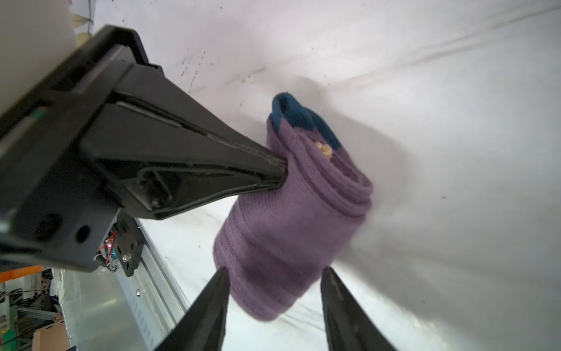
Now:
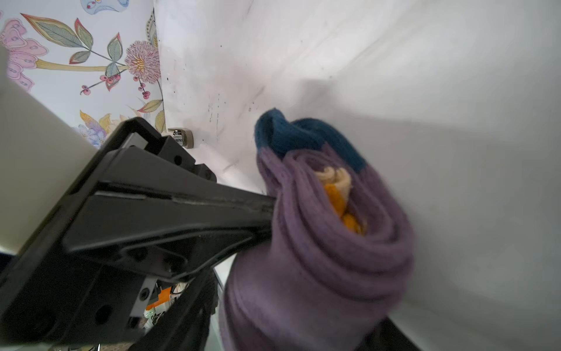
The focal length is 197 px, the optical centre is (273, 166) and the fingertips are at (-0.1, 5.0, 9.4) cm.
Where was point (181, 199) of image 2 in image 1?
[215, 138]
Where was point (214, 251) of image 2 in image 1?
[207, 192]
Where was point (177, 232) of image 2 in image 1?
[205, 165]
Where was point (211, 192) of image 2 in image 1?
[238, 140]
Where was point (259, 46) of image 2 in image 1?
[270, 32]
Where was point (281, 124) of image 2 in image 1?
[296, 105]
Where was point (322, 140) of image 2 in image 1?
[313, 124]
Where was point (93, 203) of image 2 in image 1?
[119, 114]
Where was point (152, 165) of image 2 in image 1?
[178, 96]
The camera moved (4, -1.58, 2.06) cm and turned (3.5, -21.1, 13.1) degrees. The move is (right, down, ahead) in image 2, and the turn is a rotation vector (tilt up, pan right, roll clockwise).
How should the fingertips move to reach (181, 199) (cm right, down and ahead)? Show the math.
Same point in image 1: (215, 138)
Lens distortion: small
With the camera's turn undone = (215, 138) rotated by (-3.5, 21.1, -13.1) degrees = (285, 156)
Parallax in x = 285 − 181 = 104 px
Pixels from centre = 285 − 273 = 12 px
Depth = (focal length × move right − pixels from centre × move ahead) / parallax = (197 × 4 − 12 × 2.06) / 104 = (788 − 24.72) / 104 = 763.28 / 104 = 7.3 cm
Right of the camera = (x − centre x) × depth / focal length = (181 − 273) × 7.3 / 197 = -3.4 cm
Down from the camera = (y − centre y) × depth / focal length = (199 − 166) × 7.3 / 197 = 1.2 cm
From the fingertips = (right, down, depth) − fingertips = (-3.4, 1.2, 7.3) − (-0.1, 5.0, 9.4) = (-3.3, -3.8, -2.1) cm
Between the fingers? no
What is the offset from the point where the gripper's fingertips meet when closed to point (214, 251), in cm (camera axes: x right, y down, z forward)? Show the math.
Same point in image 1: (207, 192)
Lens distortion: small
With the camera's turn undone = (207, 192) rotated by (-3.5, 21.1, -13.1) degrees = (290, 209)
Parallax in x = 290 − 214 = 76 px
Pixels from centre = 290 − 273 = 17 px
Depth = (focal length × move right − pixels from centre × move ahead) / parallax = (197 × 4 − 17 × 2.06) / 76 = (788 − 35.02) / 76 = 752.98 / 76 = 9.9 cm
Right of the camera ≈ -3.0 cm
Down from the camera ≈ 4.0 cm
From the fingertips = (right, down, depth) − fingertips = (-3.0, 4.0, 9.9) − (-0.1, 5.0, 9.4) = (-2.9, -1.0, 0.5) cm
Between the fingers? maybe
